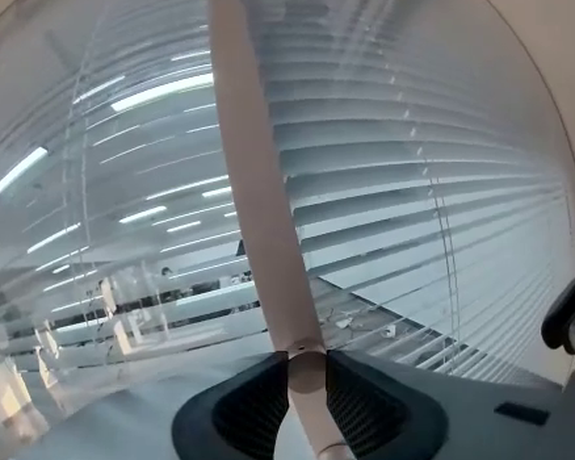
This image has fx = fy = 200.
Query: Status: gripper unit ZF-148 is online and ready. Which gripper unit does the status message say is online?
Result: ZF-148
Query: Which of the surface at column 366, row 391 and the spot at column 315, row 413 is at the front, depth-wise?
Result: surface at column 366, row 391
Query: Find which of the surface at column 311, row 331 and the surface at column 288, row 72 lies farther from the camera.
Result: surface at column 288, row 72
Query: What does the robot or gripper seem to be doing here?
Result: Possibly reaching toward the window blinds
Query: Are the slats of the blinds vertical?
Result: No, they run horizontally
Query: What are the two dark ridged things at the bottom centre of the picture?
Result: The gripper's fingers
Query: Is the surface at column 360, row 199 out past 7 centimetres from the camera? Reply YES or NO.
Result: YES.
